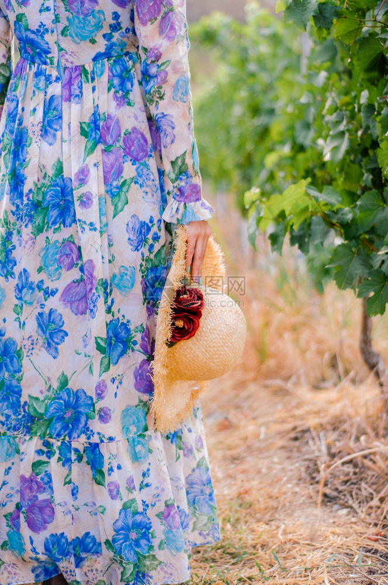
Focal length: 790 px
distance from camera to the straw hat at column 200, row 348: 5.6 feet
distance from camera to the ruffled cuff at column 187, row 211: 5.5 feet
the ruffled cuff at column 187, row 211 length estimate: 0.4 feet
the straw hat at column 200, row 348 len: 1.4 feet
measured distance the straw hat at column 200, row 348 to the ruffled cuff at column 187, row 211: 1.0 feet
